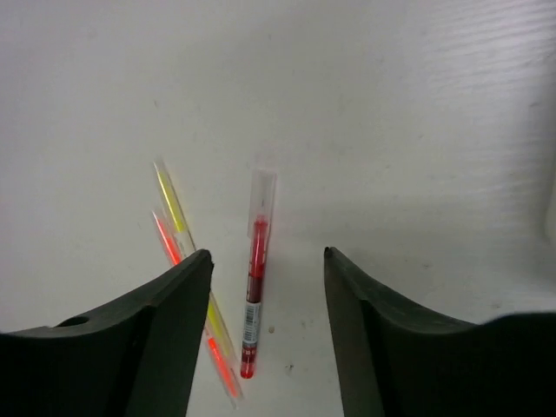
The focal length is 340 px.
Which side of the fingers is the red pen at (263, 182) on, and how far over?
=> Left by 0.4 cm
Robot, how far forward along the approach axis is the yellow pen at (182, 234) from your fingertips?
=> About 6.2 cm
For alignment with the yellow pen at (182, 234), is a left correction of the hand required? (Y/N)
=> Y
